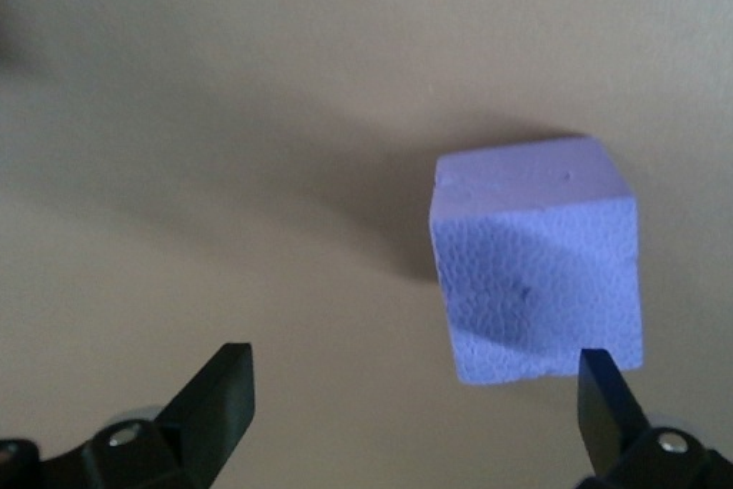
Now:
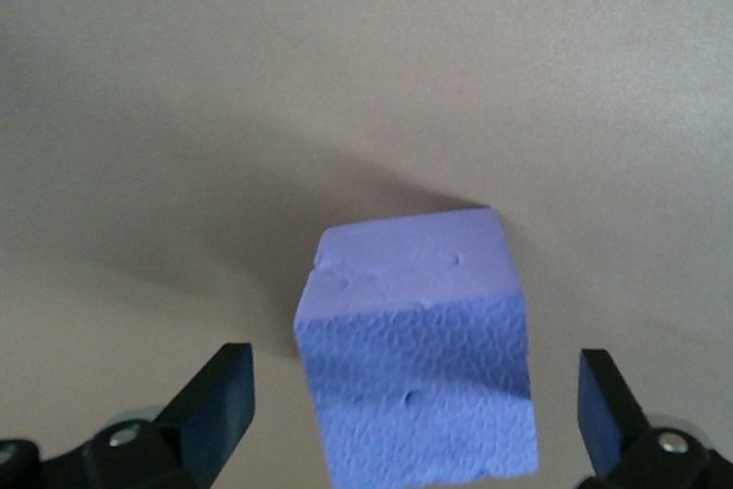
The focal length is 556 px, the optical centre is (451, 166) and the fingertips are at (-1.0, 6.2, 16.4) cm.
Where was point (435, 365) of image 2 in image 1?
[552, 263]
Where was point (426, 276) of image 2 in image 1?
[541, 188]
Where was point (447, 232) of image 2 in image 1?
[555, 155]
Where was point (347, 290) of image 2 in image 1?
[472, 199]
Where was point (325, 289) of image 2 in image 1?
[451, 198]
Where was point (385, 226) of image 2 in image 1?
[496, 153]
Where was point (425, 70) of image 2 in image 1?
[531, 8]
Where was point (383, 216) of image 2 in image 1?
[493, 145]
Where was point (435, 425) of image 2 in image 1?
[549, 319]
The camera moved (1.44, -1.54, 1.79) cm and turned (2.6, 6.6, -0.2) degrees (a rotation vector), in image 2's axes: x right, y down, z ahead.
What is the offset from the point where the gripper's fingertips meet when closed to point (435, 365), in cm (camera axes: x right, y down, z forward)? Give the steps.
In image 1: (552, 263)
Lens distortion: small
Corrected for the turn = (552, 263) rotated by (-2.6, -6.6, 0.2) degrees = (487, 288)
Shift in y = 288 − 365 = -77 px
Pixels from centre = 288 − 166 = 122 px
Depth = (focal length × move down − pixels from centre × move ahead) ÷ shift = (556 × (-1.54) − 122 × 1.79) ÷ (-77) = (-856.24 − 218.38) ÷ (-77) = -1074.62 ÷ (-77) = 14.0 cm
Right of the camera = (x − centre x) × depth ÷ focal length = (435 − 451) × 14.0 ÷ 556 = -0.4 cm
Down from the camera = (y − centre y) × depth ÷ focal length = (365 − 166) × 14.0 ÷ 556 = 5.0 cm
From the fingertips = (right, down, depth) − fingertips = (-0.4, 5.0, 14.0) − (-1.0, 6.2, 16.4) = (0.6, -1.2, -2.4) cm
If I closed now, would that point be between the fingertips? maybe
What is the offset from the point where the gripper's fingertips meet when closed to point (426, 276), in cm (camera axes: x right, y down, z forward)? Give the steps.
In image 1: (541, 188)
Lens distortion: small
Corrected for the turn = (541, 188) rotated by (-2.6, -6.6, 0.2) degrees = (476, 213)
Shift in y = 213 − 276 = -63 px
Pixels from centre = 213 − 166 = 47 px
Depth = (focal length × move down − pixels from centre × move ahead) ÷ shift = (556 × (-1.54) − 47 × 1.79) ÷ (-63) = (-856.24 − 84.13) ÷ (-63) = -940.37 ÷ (-63) = 14.9 cm
Right of the camera = (x − centre x) × depth ÷ focal length = (426 − 451) × 14.9 ÷ 556 = -0.7 cm
Down from the camera = (y − centre y) × depth ÷ focal length = (276 − 166) × 14.9 ÷ 556 = 2.9 cm
From the fingertips = (right, down, depth) − fingertips = (-0.7, 2.9, 14.9) − (-1.0, 6.2, 16.4) = (0.3, -3.3, -1.5) cm
If I closed now, would that point be between the fingertips? no
